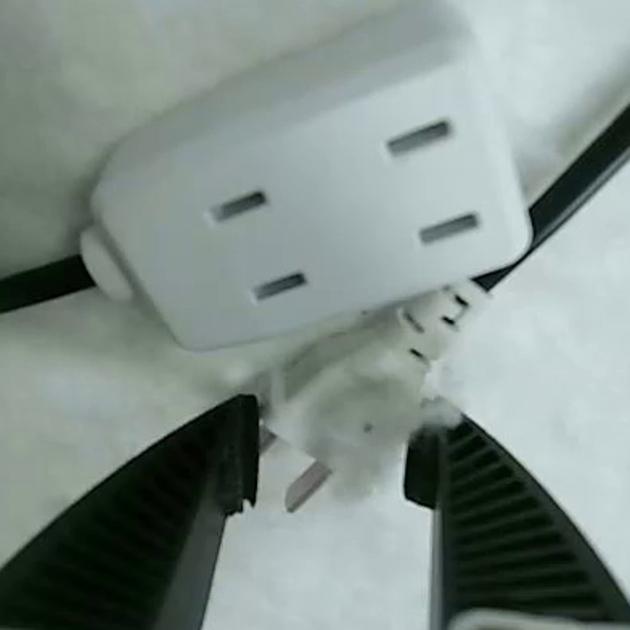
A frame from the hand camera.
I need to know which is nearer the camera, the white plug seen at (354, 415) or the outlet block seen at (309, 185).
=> Should be the outlet block.
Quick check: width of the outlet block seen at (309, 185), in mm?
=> Around 34 mm, I'd say.
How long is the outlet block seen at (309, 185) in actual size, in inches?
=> Roughly 2.2 in.
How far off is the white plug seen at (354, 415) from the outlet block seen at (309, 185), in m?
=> Looks like 0.047 m.
